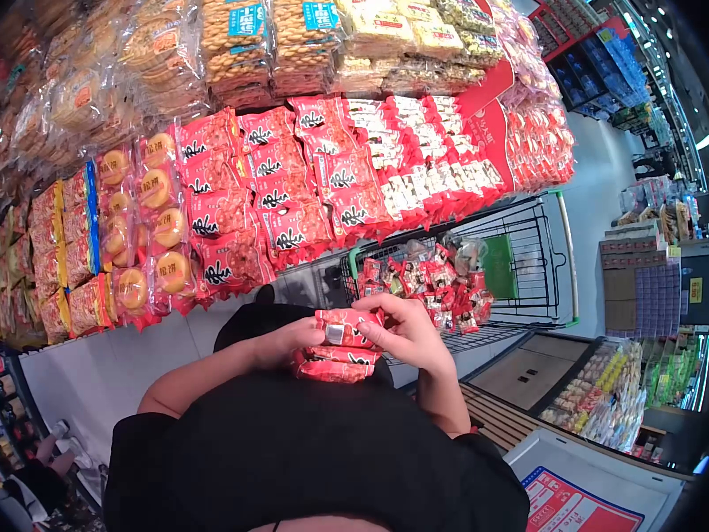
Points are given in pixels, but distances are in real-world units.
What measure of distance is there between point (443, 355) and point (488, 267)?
0.85 metres

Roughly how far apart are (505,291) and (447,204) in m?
0.72

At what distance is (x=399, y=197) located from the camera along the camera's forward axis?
452mm

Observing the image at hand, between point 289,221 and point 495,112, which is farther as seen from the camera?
point 495,112

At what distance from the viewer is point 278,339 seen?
0.29 m

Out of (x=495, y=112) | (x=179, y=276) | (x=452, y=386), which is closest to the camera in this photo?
(x=179, y=276)

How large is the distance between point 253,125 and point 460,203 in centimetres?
41.8

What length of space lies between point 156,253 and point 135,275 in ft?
0.17

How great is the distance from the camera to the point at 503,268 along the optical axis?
39.46 inches

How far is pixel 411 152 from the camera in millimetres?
478

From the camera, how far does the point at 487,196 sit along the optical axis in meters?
0.51

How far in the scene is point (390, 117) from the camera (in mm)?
477

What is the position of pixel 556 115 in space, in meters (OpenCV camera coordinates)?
(0.743, -0.538, 0.664)

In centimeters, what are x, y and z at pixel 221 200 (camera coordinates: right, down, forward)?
(-17.4, -8.6, 32.1)

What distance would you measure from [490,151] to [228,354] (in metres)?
0.63

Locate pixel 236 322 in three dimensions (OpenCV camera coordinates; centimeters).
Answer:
(-63.9, 30.9, 135.5)

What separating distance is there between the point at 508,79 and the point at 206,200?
22.72 inches

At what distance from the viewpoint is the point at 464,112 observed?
0.53 metres

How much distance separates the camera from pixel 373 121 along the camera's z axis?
47.7 cm

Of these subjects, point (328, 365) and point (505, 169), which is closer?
point (328, 365)

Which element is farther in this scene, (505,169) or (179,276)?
(505,169)

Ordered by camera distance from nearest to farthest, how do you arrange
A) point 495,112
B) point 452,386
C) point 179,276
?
point 179,276, point 452,386, point 495,112

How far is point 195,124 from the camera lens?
309mm
